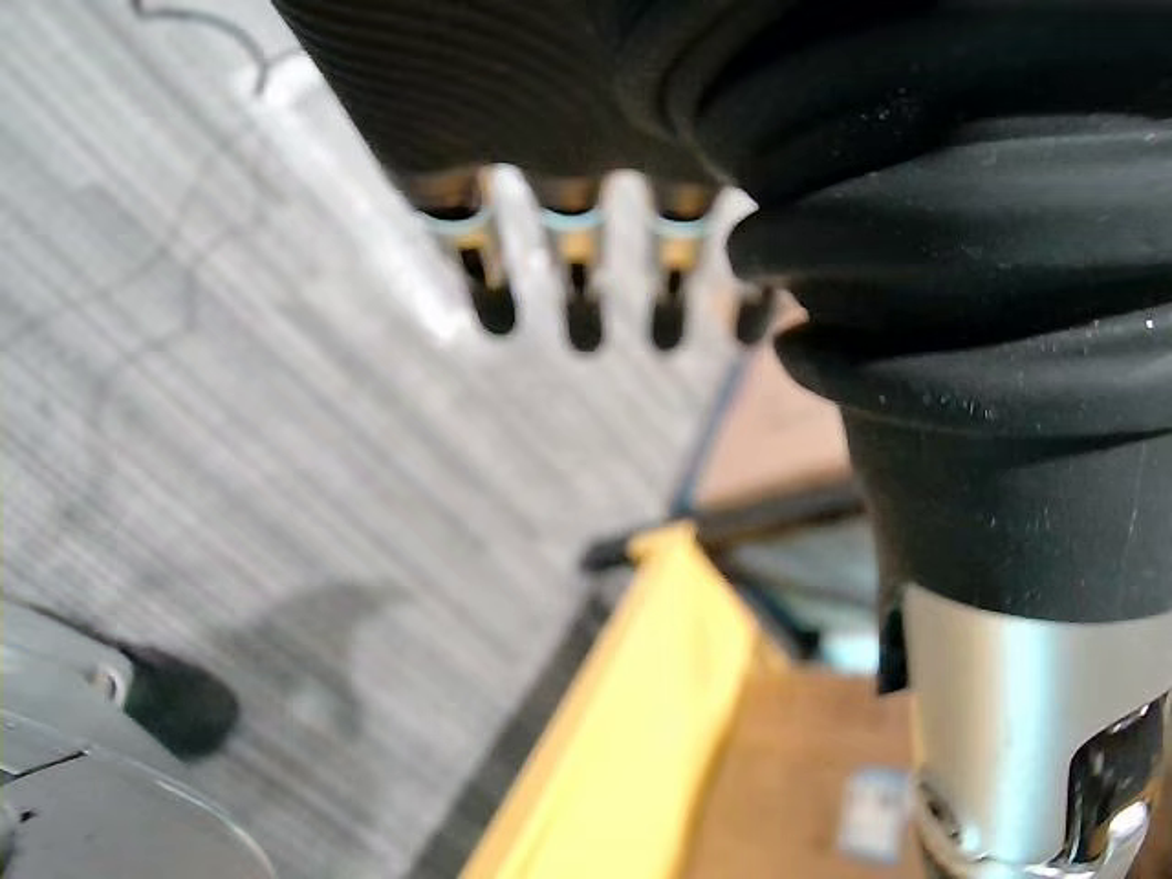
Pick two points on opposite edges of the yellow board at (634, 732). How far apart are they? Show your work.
True span ≈ 15.3 cm
Edge pixels: (566, 697), (708, 770)
Span in pixels = √((708 − 566)² + (770 − 697)²) = 160 px
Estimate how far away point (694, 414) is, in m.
1.022
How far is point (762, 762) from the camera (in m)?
0.503
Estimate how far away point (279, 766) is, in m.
0.492
